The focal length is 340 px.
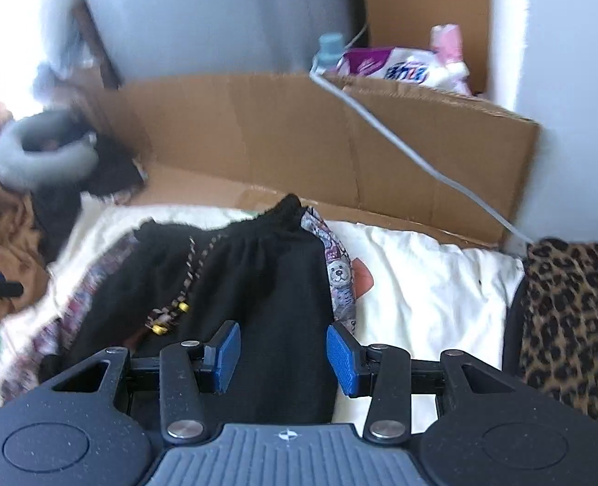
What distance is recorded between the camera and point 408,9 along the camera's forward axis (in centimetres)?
51.9

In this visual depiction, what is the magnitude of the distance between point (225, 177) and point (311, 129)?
243mm

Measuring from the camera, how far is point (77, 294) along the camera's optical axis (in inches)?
18.80

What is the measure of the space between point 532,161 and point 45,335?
705 mm

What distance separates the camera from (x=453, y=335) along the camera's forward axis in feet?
1.18

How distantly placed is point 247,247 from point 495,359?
34.3 cm

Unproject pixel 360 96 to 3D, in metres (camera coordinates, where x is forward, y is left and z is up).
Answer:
(0.378, -0.074, 0.173)

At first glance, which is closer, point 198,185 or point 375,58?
point 375,58

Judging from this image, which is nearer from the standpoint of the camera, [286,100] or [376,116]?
[376,116]

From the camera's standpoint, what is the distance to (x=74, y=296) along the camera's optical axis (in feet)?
1.55

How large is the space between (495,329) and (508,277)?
0.269ft

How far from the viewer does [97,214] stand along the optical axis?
593 mm

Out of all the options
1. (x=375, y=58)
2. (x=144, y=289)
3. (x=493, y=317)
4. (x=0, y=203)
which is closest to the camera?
(x=493, y=317)

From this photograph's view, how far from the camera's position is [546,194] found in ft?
1.15

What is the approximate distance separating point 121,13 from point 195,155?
34.1cm

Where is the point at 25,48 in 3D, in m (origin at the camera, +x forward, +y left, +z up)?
(0.505, 0.627, 0.455)

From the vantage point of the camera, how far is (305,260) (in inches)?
17.23

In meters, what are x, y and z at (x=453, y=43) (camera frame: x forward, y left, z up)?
(0.415, -0.233, 0.299)

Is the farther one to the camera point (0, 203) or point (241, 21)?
point (0, 203)

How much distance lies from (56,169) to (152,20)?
0.36 m

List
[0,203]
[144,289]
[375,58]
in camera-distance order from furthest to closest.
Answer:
[0,203], [144,289], [375,58]

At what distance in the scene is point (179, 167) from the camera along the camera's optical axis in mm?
710

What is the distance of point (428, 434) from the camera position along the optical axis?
0.175 ft
